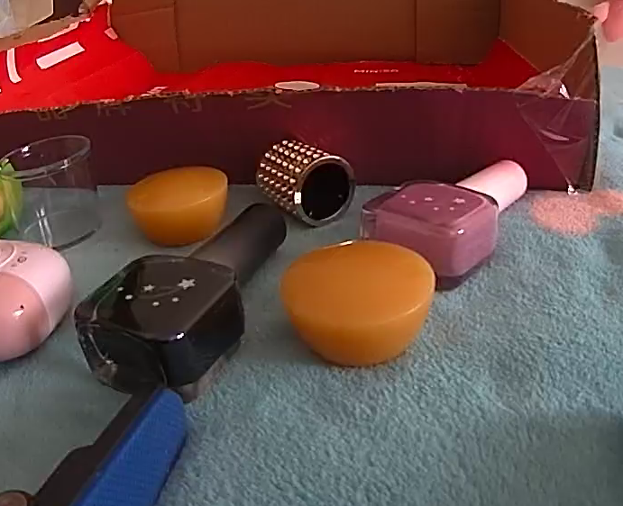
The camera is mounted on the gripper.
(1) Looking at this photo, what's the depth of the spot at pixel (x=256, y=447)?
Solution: 10.7 centimeters
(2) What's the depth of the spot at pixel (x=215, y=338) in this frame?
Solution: 12.6 centimeters
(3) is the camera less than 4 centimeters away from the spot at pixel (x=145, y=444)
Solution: nope
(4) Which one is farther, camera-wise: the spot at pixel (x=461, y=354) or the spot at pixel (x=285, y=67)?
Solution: the spot at pixel (x=285, y=67)
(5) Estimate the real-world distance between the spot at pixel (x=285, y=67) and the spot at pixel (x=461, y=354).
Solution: 36.4 centimeters
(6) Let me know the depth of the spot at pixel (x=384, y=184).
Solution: 22.1 centimeters
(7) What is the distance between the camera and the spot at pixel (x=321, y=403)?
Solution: 11.7 centimeters
